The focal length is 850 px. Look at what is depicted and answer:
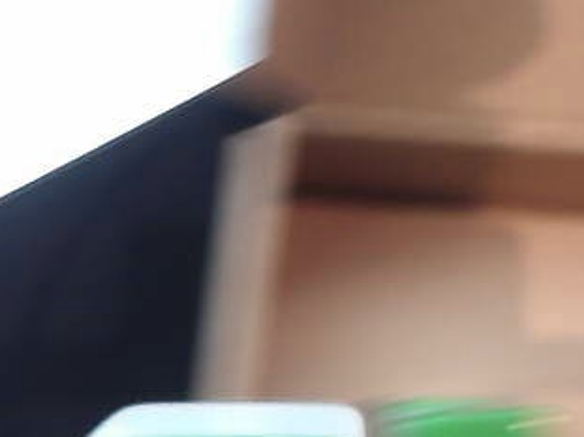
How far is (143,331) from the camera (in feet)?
0.77

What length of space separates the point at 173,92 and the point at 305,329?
7.7 cm

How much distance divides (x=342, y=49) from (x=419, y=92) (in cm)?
1.9

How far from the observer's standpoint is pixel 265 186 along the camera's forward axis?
178 mm

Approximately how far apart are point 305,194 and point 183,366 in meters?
0.06

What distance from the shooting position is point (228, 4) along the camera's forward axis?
248 millimetres

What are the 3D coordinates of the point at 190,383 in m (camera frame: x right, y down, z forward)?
(-0.027, 0.045, 0.232)

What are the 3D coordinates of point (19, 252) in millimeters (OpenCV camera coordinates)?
(-74, 9, 235)

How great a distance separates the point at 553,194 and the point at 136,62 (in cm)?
12.2

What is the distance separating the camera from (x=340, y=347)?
23.1 centimetres

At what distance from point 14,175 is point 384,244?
0.10 meters

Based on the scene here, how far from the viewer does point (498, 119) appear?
182mm

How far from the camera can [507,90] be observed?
18.2 centimetres

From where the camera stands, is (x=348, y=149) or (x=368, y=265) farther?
(x=368, y=265)

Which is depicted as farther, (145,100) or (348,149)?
(145,100)

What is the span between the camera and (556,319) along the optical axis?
0.23m

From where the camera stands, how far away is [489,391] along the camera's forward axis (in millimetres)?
232

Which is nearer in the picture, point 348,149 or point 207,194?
point 348,149

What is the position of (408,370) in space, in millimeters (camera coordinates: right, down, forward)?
(32, 41, 231)

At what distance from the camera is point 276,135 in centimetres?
18.0
